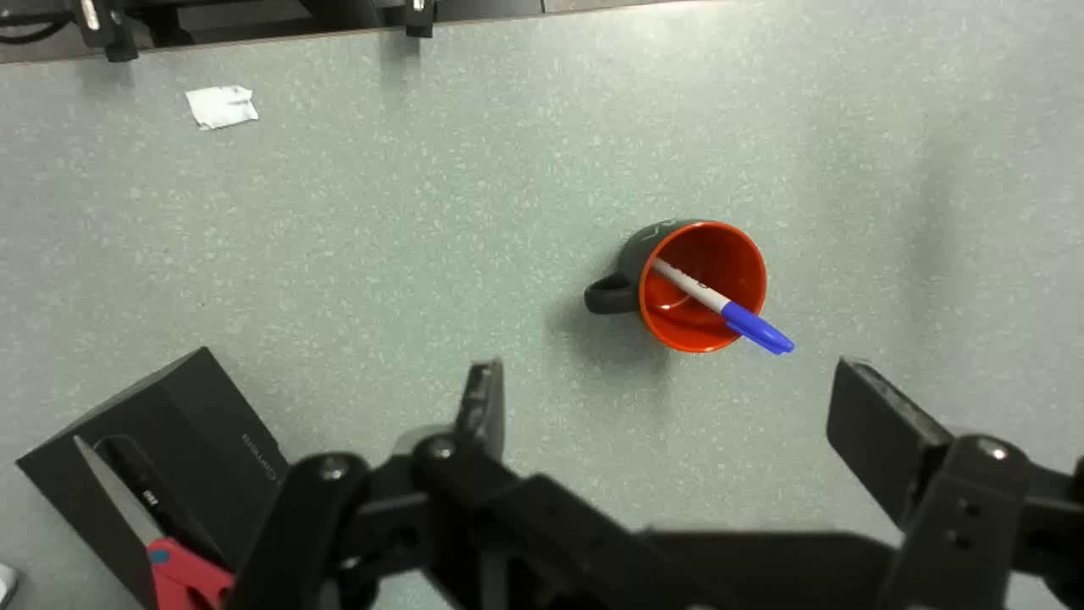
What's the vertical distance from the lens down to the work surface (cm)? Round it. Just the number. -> 46
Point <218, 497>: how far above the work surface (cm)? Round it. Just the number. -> 8
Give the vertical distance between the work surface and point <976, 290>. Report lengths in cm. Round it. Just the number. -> 0
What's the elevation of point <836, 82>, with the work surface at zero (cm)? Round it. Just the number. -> 0
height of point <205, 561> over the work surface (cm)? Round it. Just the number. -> 9
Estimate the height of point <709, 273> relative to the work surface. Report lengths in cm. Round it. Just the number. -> 3
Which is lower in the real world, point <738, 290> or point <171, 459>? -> point <738, 290>
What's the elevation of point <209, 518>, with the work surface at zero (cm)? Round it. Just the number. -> 8
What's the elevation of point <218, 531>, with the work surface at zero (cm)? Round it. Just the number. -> 8
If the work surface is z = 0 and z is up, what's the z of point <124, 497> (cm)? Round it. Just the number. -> 8
